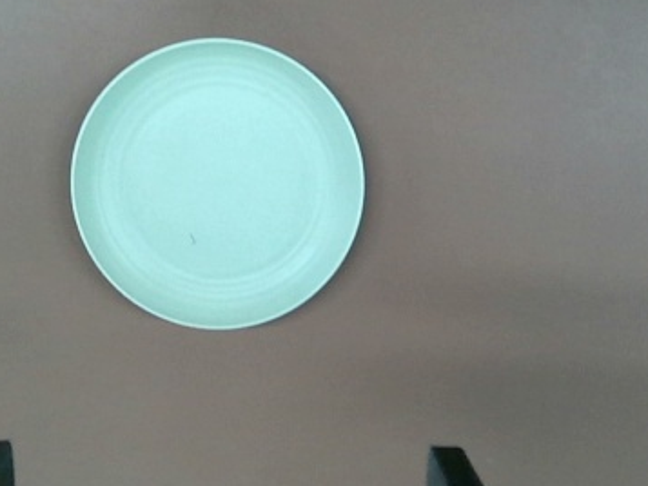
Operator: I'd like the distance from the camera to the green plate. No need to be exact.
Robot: about 56 centimeters
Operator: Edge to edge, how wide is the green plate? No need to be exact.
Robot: about 23 centimeters
